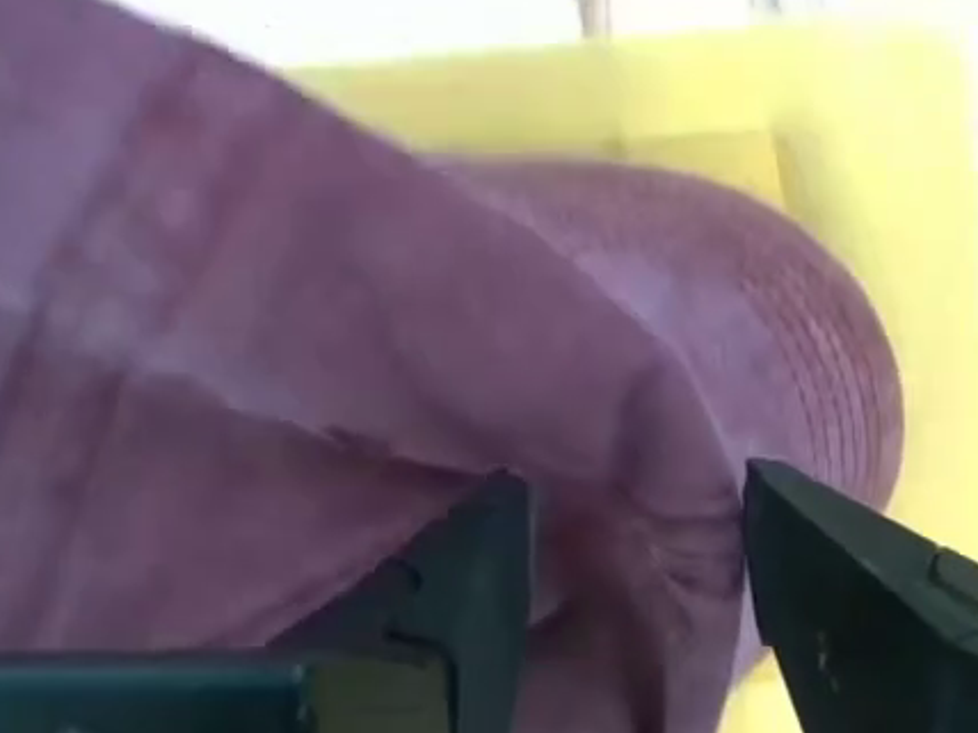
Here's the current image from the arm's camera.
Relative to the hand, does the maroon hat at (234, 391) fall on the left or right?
Going by the photo, left.
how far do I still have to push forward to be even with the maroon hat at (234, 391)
The maroon hat at (234, 391) is 1.8 cm ahead.
